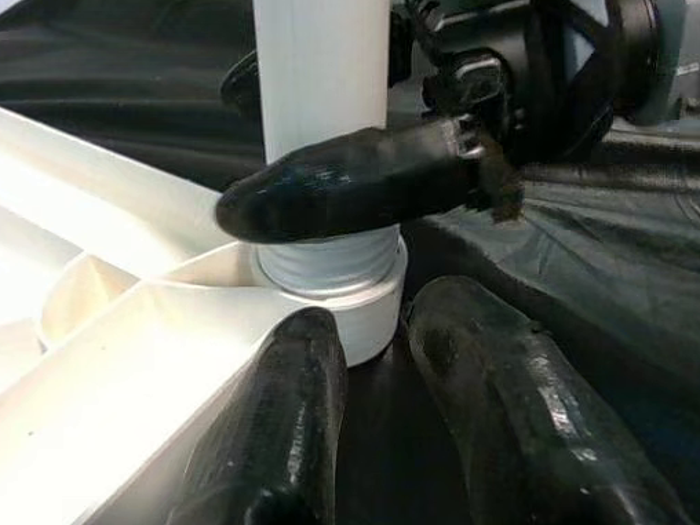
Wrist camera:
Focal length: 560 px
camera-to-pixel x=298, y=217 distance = 141 mm.
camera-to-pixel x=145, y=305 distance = 174 mm.
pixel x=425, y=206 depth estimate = 146 mm.
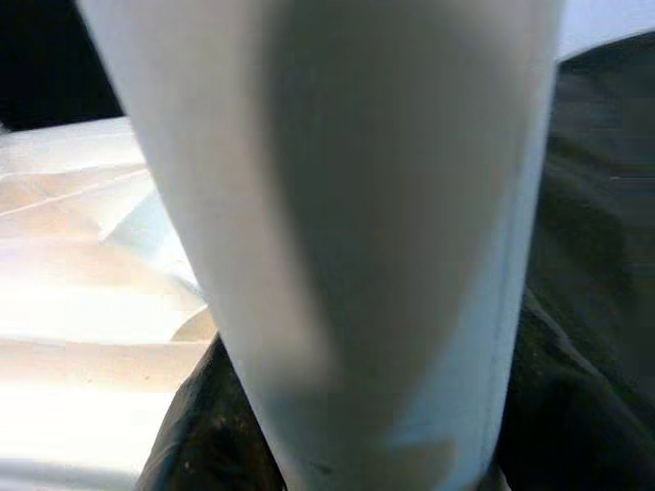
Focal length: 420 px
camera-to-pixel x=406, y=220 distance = 50 mm.
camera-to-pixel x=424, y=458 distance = 57 mm.
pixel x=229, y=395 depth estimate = 61 mm.
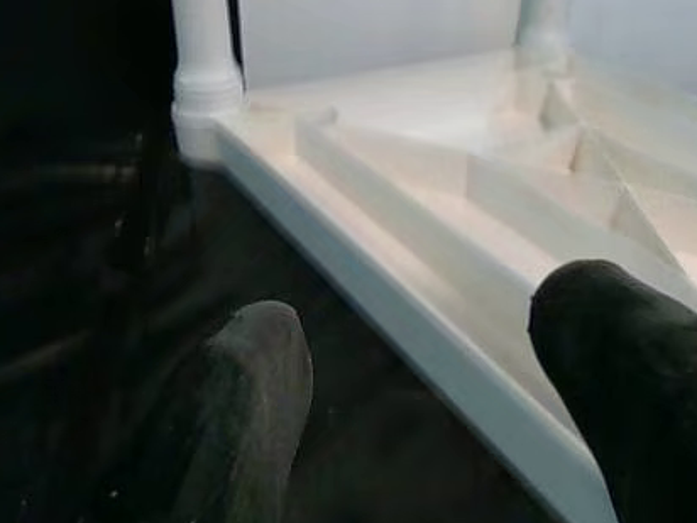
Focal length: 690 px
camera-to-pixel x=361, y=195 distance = 337 mm.
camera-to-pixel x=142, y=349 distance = 279 mm.
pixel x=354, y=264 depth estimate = 294 mm.
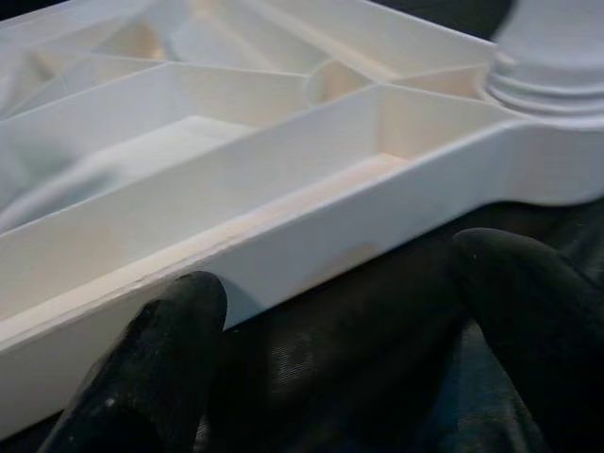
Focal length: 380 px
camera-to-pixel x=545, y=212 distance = 129 mm.
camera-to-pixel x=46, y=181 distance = 181 mm.
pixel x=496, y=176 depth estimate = 125 mm.
